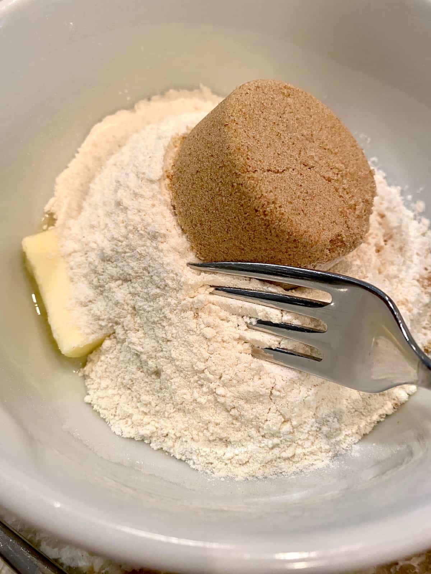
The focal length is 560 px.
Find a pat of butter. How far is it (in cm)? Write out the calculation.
Position in the image: (57, 293)
Opposite edges: (36, 234), (80, 356)
Apparent size = √((80 - 36)² + (356 - 234)²) = 130 px
Real size ≈ 3.9 cm
Distance from the camera = focal length · real size / apparent size = 560 · 3.9 / 130 = 16.8 cm
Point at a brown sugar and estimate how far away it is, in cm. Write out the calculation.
Position in the image: (272, 179)
Opposite edges: (174, 160), (372, 202)
Apparent size = √((372 - 174)² + (202 - 160)²) = 202 px
Real size ≈ 5.5 cm
Distance from the camera = focal length · real size / apparent size = 560 · 5.5 / 202 = 15.2 cm
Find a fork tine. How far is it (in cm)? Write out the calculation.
Position in the image: (274, 274)
Opposite edges: (189, 263), (339, 282)
Apparent size = √((339 - 189)² + (282 - 263)²) = 151 px
Real size ≈ 3.9 cm
Distance from the camera = focal length · real size / apparent size = 560 · 3.9 / 151 = 14.5 cm
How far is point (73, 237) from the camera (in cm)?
17.0
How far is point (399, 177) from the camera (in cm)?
19.3
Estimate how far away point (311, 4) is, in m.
0.181
